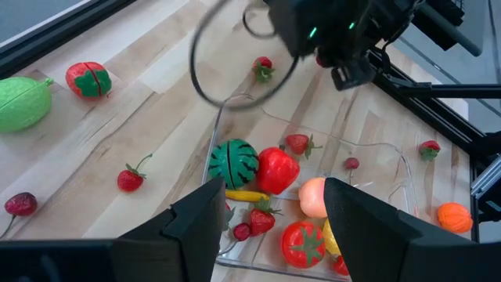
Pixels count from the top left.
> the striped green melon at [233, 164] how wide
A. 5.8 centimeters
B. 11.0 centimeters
A
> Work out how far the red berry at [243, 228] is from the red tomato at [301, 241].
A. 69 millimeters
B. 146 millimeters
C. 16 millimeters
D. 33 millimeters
A
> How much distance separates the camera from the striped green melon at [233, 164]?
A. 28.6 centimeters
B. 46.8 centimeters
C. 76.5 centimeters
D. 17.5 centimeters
A
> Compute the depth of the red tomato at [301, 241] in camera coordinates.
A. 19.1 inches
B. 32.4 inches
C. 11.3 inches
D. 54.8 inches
C
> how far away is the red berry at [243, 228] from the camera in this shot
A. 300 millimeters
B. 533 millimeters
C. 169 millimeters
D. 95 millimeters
A
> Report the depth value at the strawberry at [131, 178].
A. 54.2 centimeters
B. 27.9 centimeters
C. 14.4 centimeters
B
